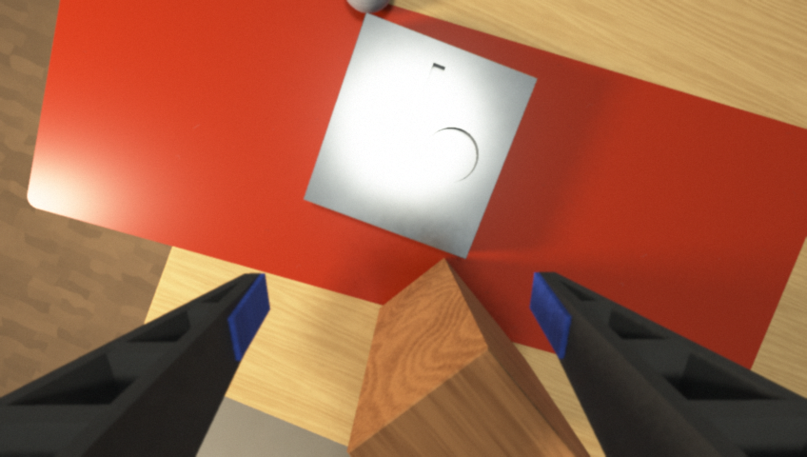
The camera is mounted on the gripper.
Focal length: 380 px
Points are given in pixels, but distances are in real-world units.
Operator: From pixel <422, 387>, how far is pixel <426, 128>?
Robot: 19.9 cm
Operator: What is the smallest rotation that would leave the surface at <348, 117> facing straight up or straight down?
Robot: 0 deg
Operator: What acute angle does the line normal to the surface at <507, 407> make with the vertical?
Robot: 0 deg
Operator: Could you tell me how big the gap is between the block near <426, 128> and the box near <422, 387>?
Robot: 1.1 cm
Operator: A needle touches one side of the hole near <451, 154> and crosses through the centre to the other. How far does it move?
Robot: 4.4 cm
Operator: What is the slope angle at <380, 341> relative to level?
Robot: 90 deg
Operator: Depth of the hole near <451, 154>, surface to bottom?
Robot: 1.2 cm
